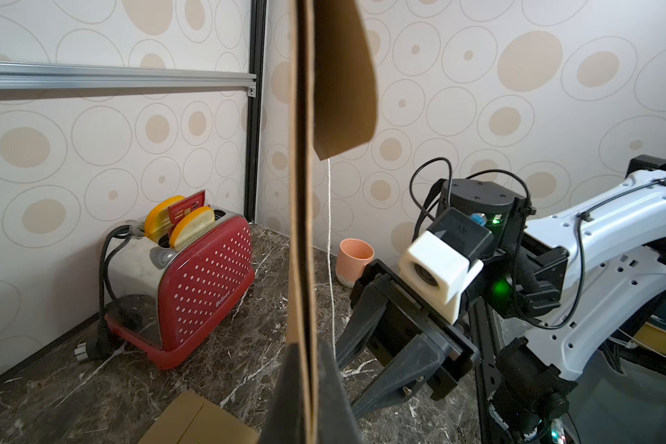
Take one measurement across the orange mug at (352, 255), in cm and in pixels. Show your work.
Real size ≈ 11.4 cm
Edges: (337, 278), (363, 241)
Apparent size = √((363 − 337)² + (278 − 241)²) = 45 px
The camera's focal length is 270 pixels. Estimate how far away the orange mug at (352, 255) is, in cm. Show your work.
Depth = focal length × real size / apparent size = 270 × 11.4 / 45 = 68.4 cm
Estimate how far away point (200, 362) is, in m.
0.49
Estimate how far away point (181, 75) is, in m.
0.58
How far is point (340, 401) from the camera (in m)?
0.07
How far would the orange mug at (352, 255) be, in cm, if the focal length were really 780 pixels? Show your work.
Depth = focal length × real size / apparent size = 780 × 11.4 / 45 = 197.6 cm
